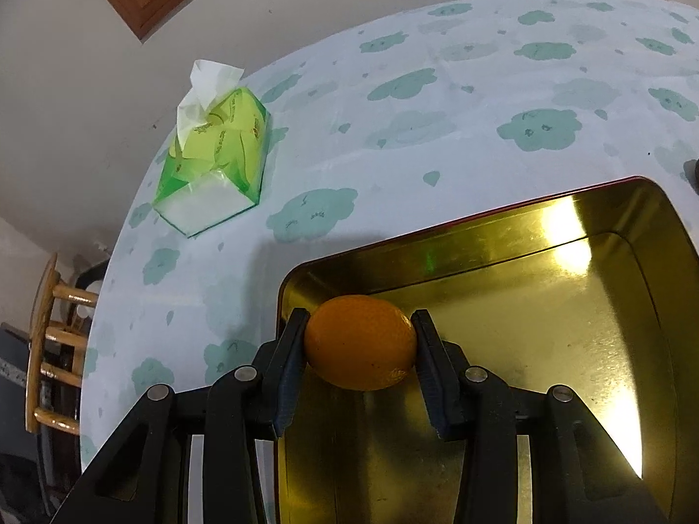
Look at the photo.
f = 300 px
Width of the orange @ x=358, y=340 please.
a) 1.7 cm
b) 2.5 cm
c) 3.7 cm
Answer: c
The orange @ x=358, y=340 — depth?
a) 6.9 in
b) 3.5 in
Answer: b
